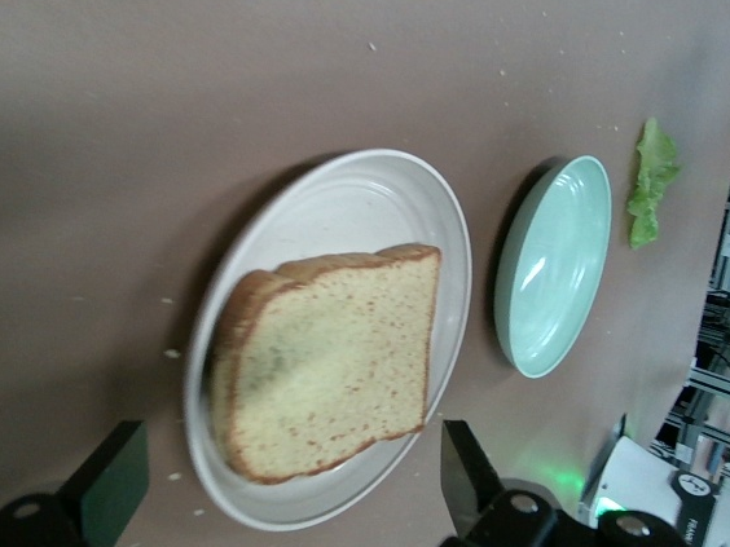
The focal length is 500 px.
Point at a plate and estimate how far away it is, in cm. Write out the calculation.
Position in the image: (552, 261)
Edges: (518, 369), (585, 156)
Size in pixels = √((585 − 518)² + (369 − 156)²) = 223 px
Real size ≈ 19.4 cm
Depth = focal length × real size ÷ size in pixels = 500 × 19.4 ÷ 223 = 43.5 cm
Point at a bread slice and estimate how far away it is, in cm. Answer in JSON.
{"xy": [321, 356], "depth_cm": 24.4}
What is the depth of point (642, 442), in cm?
107.3
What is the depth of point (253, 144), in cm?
21.9
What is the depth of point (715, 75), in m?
0.811
